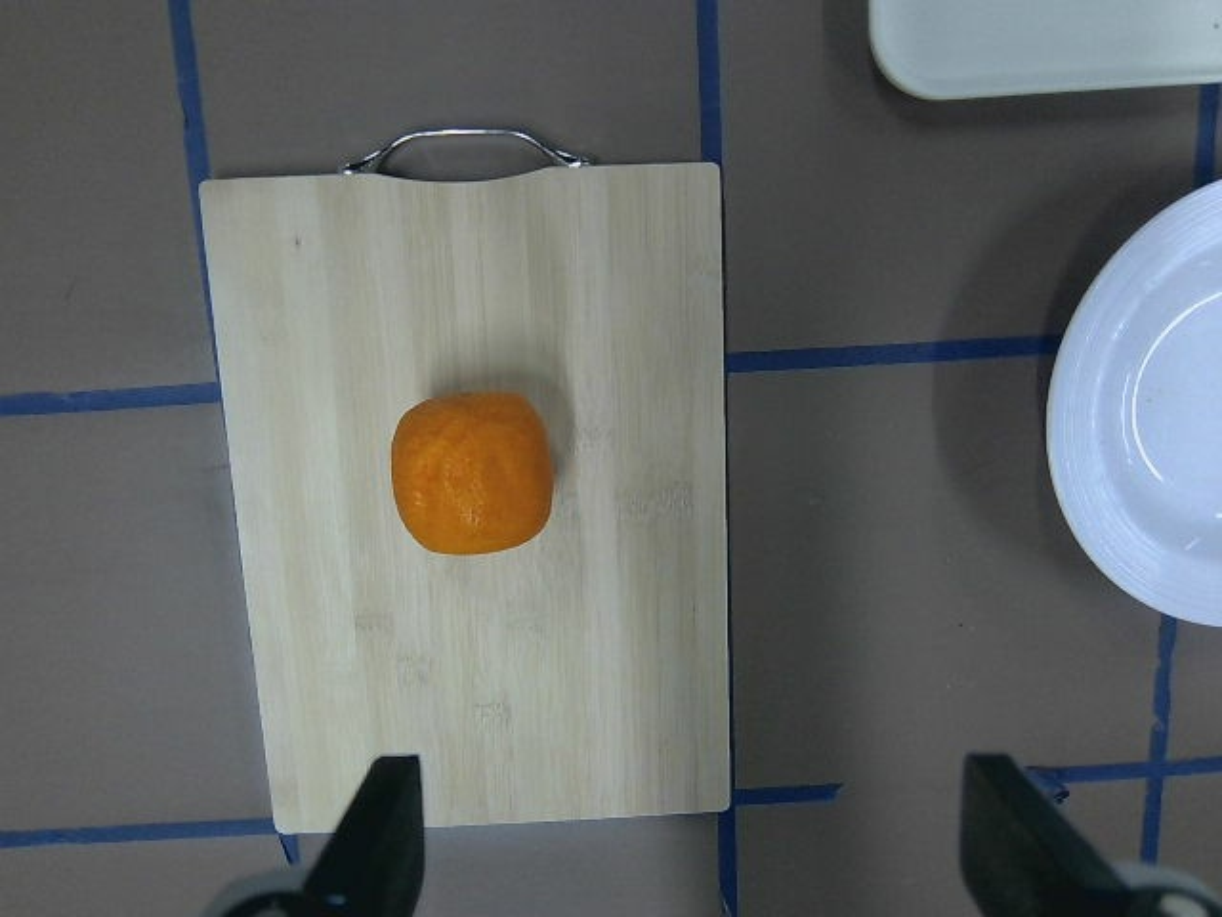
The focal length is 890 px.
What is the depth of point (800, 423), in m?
0.45
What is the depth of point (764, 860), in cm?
49.3
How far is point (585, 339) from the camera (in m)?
0.42
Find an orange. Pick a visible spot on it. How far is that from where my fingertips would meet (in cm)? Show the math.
Where the fingertips would meet: at (684, 779), depth ≈ 16.0 cm
Orange: at (472, 472), depth ≈ 36.4 cm
Forward = object depth - fingertip depth = 36.4 - 16.0 = 20.4 cm
Right of the fingertips ≈ -7.1 cm
Down from the fingertips ≈ -5.3 cm
Straight-line distance = √(forward² + right² + down²) = √(20.4² + (-7.1)² + (-5.3)²) = 22.2 cm
